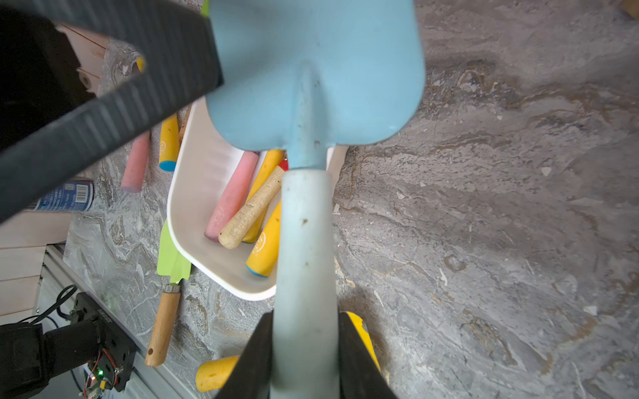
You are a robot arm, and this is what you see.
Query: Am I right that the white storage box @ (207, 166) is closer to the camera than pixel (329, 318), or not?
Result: No.
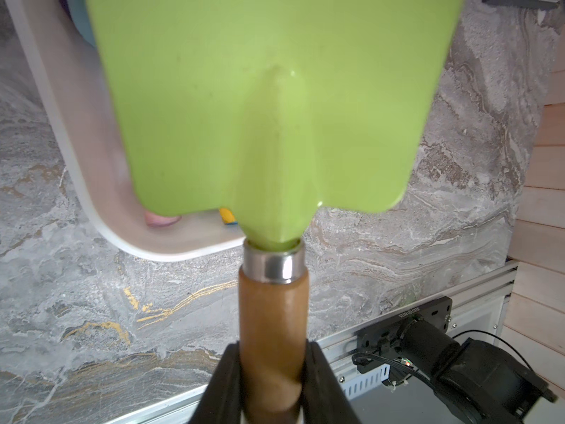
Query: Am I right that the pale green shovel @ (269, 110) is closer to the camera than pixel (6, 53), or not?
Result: Yes.
